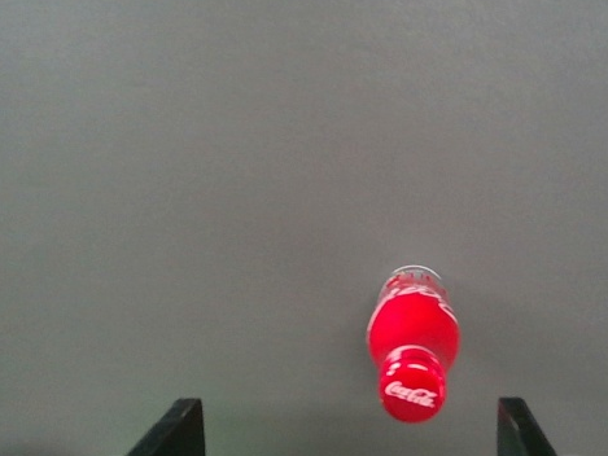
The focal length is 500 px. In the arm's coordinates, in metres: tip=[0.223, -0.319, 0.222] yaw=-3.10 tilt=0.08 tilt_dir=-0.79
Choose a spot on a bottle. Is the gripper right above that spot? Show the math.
Bottle: at (412, 328)
Where the gripper would land: (373, 314)
Offset right in the picture ≈ 0.022 m
Offset up in the picture ≈ -0.001 m
Picture right, in the arm's axes = (cos(yaw), sin(yaw)) = (cos(-3.10), sin(-3.10)) = (-0.999, -0.042)
Picture up, in the arm's axes = (-sin(yaw), cos(yaw)) = (0.042, -0.999)
Move = offset right * picture right + offset up * picture up = 0.022 * (-0.999, -0.042) + (-0.001) * (0.042, -0.999) = (-0.022, 0.000) m
Target = tip + move = (0.223, -0.319) + (-0.022, 0.000) = (0.201, -0.319) m
Length of the move = sqrt((-0.022)^2 + 0.000^2) = 0.022 m
Lined up (within 0.02 m)? 0.022 >= 0.02, so no
